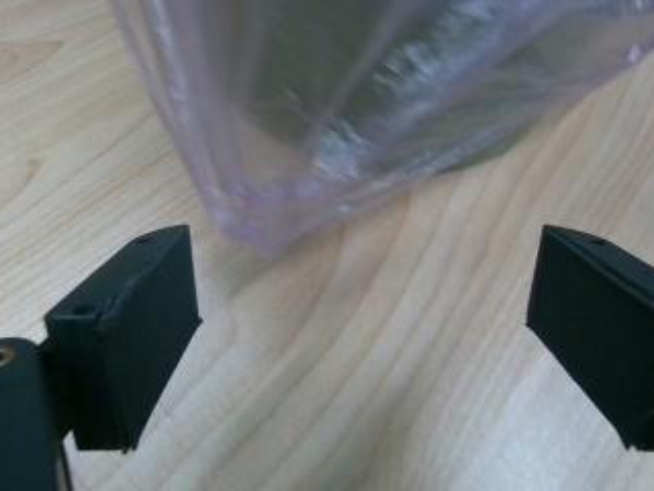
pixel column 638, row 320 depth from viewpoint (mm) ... 64
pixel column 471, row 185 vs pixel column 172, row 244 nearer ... pixel column 172, row 244
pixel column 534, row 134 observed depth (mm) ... 198
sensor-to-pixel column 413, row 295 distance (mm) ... 150
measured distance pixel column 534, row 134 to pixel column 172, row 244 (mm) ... 175
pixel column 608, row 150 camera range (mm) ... 196
